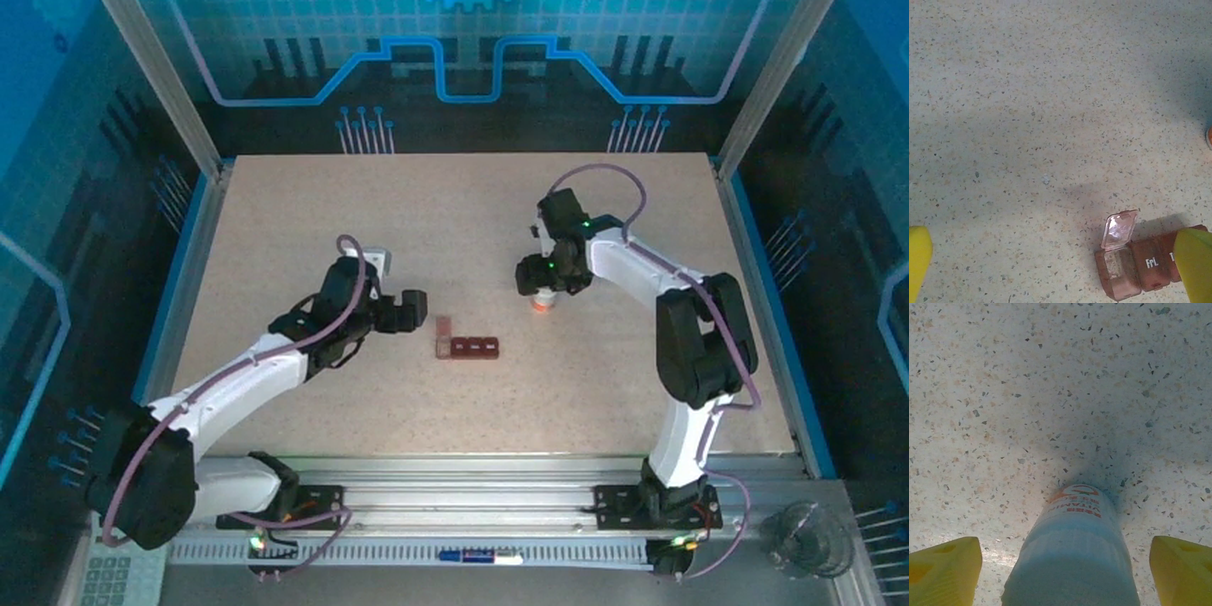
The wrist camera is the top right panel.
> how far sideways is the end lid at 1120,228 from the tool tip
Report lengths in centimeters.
right by 5.5
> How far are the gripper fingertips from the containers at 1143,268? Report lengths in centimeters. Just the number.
15.2
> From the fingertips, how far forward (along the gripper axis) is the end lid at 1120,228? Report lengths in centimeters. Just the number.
8.0
